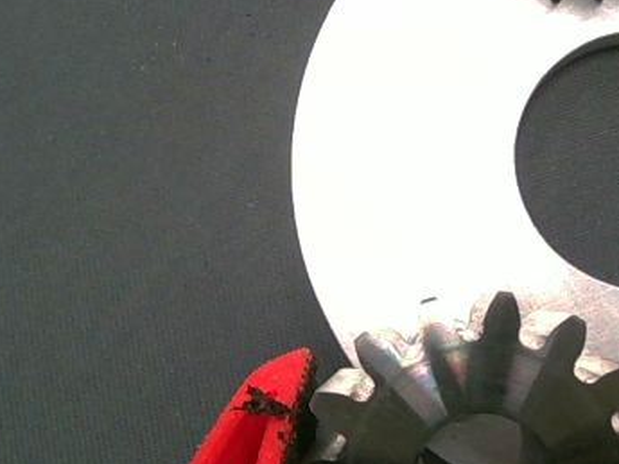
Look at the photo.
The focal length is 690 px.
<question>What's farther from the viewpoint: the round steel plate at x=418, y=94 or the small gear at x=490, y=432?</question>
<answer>Probably the round steel plate.</answer>
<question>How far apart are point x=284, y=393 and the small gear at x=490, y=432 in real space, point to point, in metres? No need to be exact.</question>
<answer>Roughly 0.04 m.</answer>
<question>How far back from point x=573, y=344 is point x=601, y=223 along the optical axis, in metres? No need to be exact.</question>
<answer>by 0.05 m</answer>
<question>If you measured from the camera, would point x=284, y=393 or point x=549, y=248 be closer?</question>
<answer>The closer one is point x=284, y=393.</answer>
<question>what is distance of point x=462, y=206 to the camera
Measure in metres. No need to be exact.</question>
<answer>Maybe 0.13 m.</answer>
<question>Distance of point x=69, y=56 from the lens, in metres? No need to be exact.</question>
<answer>Roughly 0.15 m.</answer>
